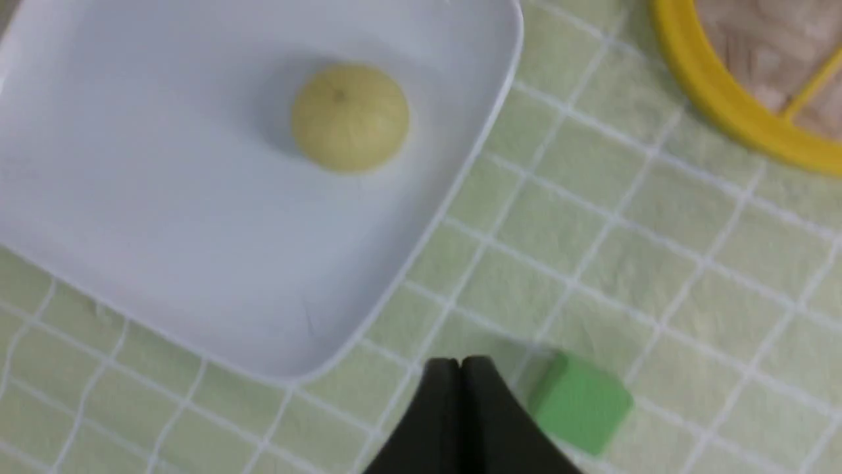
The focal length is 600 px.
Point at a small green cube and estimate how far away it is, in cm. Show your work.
Position in the image: (580, 403)
Endpoints: (542, 380), (617, 427)
Apparent span = sqrt((617 - 542)^2 + (427 - 380)^2) = 89 px
True span: about 4.0 cm
Distance from the camera = focal length * true span / apparent span = 600 * 4.0 / 89 = 27.0 cm
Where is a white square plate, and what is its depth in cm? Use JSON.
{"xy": [247, 249], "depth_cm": 31.2}
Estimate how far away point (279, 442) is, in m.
0.320
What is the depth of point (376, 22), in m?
0.297
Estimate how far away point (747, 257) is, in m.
0.291
